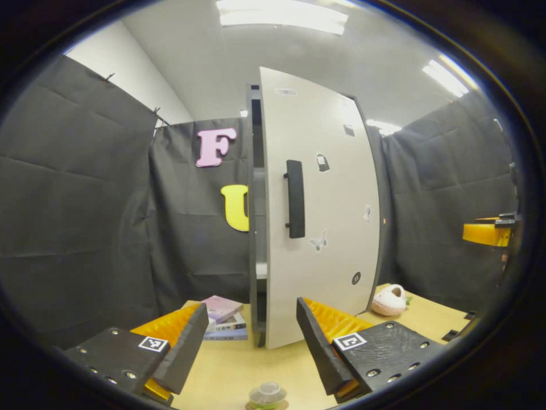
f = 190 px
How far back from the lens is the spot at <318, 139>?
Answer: 14 inches.
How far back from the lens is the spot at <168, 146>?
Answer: 47 inches.
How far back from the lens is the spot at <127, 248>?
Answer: 30 inches.
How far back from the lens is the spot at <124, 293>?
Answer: 25 inches.
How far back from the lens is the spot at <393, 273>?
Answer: 47 inches.
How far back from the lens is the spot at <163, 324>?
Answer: 3 inches.
